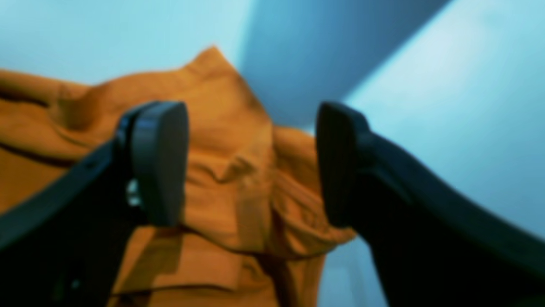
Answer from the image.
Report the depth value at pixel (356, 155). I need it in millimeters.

79mm.

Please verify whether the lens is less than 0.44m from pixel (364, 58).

Yep.

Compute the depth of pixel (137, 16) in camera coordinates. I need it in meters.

0.216m.

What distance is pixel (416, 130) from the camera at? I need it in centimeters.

18.5cm.

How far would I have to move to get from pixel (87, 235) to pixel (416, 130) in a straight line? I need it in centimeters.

17.7cm.

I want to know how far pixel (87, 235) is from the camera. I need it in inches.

2.7in.

